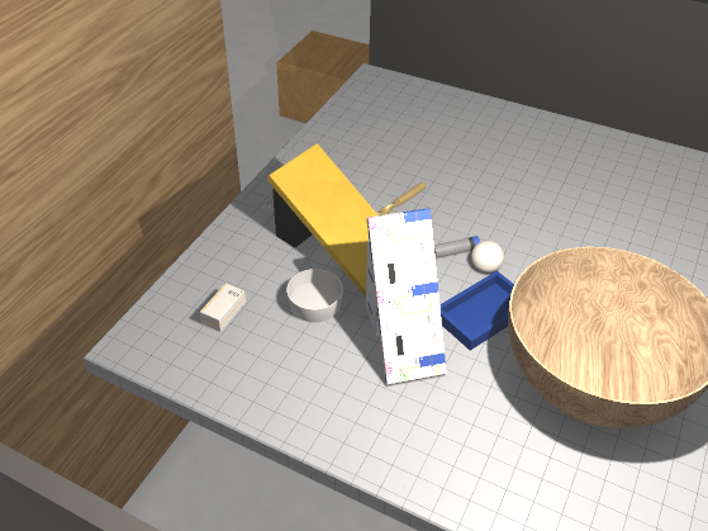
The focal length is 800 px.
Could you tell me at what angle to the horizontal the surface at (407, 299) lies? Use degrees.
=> 58 deg
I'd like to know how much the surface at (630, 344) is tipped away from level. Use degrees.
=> 43 deg
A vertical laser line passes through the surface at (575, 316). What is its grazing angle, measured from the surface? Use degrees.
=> 41 deg
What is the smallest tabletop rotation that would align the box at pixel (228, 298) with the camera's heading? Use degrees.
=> 27 deg
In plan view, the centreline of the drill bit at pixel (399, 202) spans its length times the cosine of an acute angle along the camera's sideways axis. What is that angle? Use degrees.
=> 45 deg
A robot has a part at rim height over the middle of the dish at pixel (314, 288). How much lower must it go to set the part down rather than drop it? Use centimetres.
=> 2 centimeters
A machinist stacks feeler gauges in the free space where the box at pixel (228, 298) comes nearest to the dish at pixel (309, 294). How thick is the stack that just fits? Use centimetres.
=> 5 centimeters
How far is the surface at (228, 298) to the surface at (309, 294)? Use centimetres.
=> 10 centimeters
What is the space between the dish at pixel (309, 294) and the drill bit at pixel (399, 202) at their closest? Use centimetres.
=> 13 centimeters
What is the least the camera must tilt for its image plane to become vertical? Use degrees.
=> 45 deg
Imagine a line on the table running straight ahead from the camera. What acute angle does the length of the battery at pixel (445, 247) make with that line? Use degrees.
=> 72 deg
